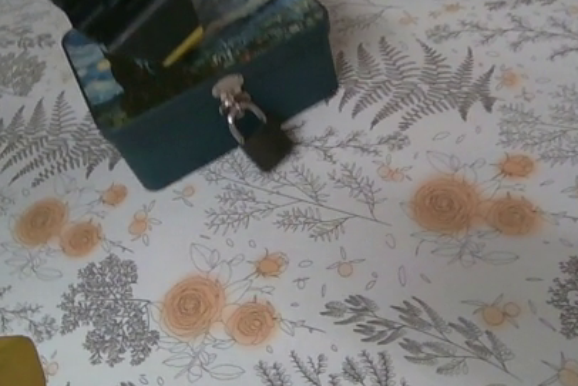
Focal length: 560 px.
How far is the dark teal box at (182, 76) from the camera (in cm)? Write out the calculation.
Real size ≈ 17.2 cm
Edges: (94, 120), (323, 8)
Size in pixels = √((323 − 94)² + (120 − 8)²) = 255 px
Depth = focal length × real size ÷ size in pixels = 560 × 17.2 ÷ 255 = 37.8 cm
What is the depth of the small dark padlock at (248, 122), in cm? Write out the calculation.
Real size ≈ 2.7 cm
Edges: (233, 136), (262, 111)
Size in pixels = √((262 − 233)² + (136 − 111)²) = 38 px
Depth = focal length × real size ÷ size in pixels = 560 × 2.7 ÷ 38 = 39.8 cm
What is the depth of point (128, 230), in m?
0.392
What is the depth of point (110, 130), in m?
0.352
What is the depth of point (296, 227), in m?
0.370
